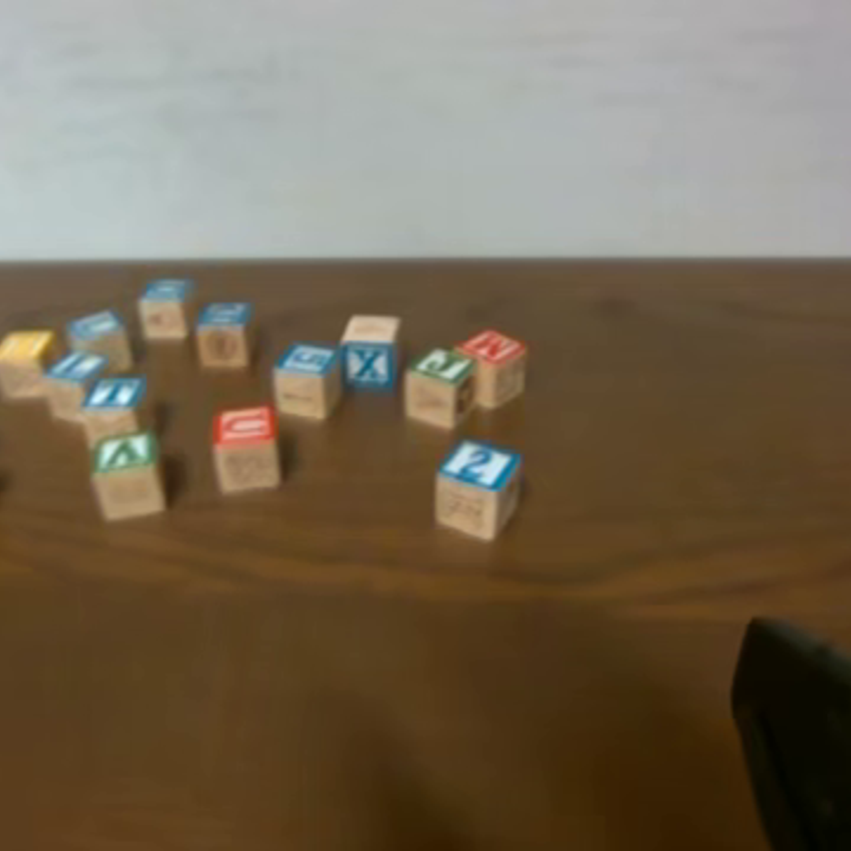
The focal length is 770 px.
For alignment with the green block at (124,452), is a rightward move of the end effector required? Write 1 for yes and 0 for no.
0
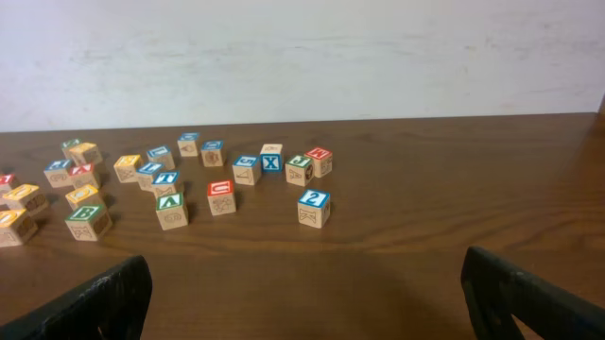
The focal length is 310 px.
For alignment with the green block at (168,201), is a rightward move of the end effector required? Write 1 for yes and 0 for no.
0
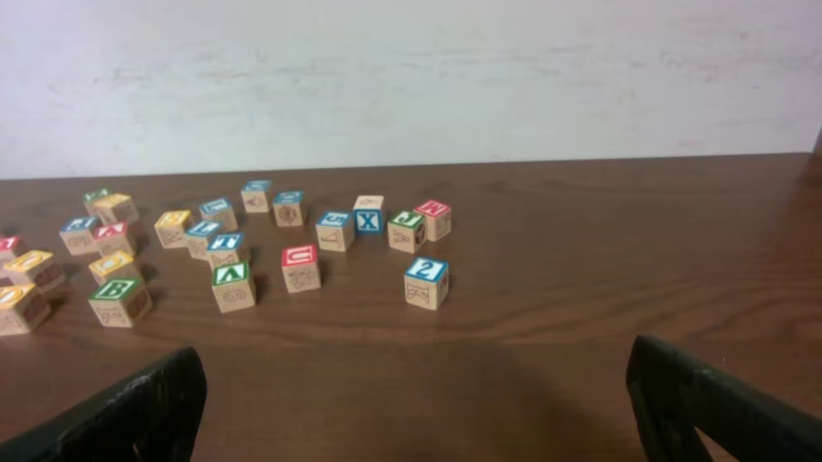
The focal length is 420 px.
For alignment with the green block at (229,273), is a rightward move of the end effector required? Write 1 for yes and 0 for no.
0
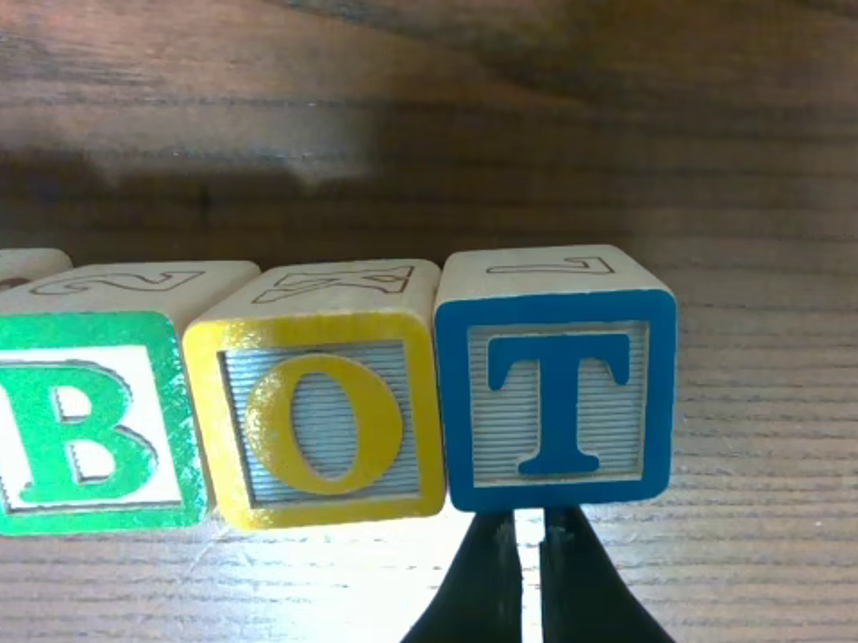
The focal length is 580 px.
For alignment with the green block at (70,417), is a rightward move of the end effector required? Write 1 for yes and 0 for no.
0
